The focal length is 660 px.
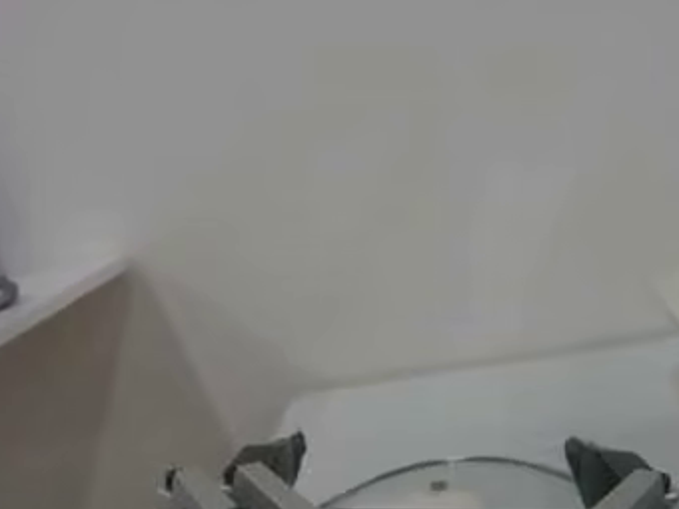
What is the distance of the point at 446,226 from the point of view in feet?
2.326

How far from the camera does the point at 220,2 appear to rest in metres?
0.716

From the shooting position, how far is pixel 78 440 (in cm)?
91.0

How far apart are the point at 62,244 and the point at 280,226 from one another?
0.280m

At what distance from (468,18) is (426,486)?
446 millimetres

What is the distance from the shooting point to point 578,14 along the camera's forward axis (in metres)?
0.624

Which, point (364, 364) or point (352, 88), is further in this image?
point (364, 364)

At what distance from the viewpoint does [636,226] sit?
0.654 metres

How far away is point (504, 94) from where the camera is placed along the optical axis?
2.166 ft

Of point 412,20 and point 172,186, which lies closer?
point 412,20

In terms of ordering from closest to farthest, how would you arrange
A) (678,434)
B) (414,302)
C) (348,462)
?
(678,434) → (348,462) → (414,302)

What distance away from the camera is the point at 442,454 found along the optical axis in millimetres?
584

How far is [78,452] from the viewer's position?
0.915 m

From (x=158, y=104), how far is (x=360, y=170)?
0.238 metres

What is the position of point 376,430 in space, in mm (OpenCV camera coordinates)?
(39, 178, 659)

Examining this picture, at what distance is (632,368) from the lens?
62.3 cm

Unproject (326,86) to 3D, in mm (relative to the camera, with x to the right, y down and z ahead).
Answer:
(-11, -176, 707)

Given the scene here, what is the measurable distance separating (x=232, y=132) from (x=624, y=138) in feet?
1.365

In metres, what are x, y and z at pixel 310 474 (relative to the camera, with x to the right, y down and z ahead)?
(-0.026, 0.207, 0.616)

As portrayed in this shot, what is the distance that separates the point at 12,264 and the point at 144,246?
18.4 centimetres

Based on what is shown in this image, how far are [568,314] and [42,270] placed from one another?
63.3cm

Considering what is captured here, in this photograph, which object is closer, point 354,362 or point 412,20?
point 412,20

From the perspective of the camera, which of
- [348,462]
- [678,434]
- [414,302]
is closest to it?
[678,434]
